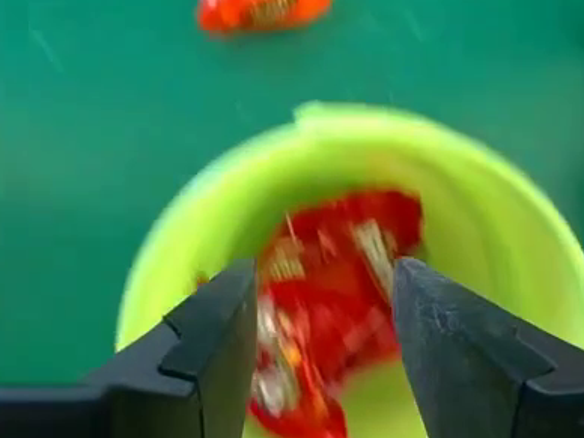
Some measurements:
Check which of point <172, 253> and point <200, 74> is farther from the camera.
Point <200, 74>
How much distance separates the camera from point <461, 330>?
74 mm
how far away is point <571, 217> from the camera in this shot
257 mm
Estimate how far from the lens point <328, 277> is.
228 mm
